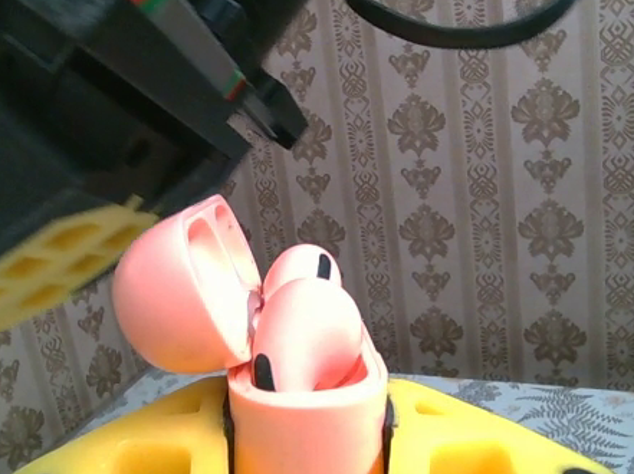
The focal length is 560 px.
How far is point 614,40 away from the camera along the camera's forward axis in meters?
0.560

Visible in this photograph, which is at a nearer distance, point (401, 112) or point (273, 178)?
point (401, 112)

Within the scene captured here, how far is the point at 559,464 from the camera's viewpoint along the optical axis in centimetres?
7.0

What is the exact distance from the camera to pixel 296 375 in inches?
2.79

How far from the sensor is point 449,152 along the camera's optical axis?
657 mm

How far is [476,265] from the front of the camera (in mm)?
688

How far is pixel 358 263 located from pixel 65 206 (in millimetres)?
660

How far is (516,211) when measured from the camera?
0.649 meters

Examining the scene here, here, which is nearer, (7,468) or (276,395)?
(276,395)

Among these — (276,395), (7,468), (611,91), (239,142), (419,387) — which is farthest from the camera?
(7,468)

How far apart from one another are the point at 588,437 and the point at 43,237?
1.878 ft

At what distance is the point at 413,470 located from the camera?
68 millimetres

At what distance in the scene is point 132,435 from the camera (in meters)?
0.075

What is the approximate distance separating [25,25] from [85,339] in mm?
691

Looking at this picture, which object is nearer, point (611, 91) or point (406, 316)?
point (611, 91)

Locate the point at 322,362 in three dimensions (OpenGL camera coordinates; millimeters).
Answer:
(1, -16, -73)

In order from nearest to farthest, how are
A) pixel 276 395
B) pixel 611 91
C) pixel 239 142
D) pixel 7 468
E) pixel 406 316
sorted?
pixel 276 395 → pixel 239 142 → pixel 611 91 → pixel 7 468 → pixel 406 316

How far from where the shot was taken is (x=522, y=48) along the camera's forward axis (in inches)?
23.36

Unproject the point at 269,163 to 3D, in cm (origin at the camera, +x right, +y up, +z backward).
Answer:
(-6.4, 10.0, -74.7)

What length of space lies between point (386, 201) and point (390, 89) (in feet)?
0.452

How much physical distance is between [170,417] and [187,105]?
0.050m

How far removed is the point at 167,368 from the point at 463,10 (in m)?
0.622

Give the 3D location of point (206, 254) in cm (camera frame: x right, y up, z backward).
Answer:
(-1.6, -0.3, -8.1)
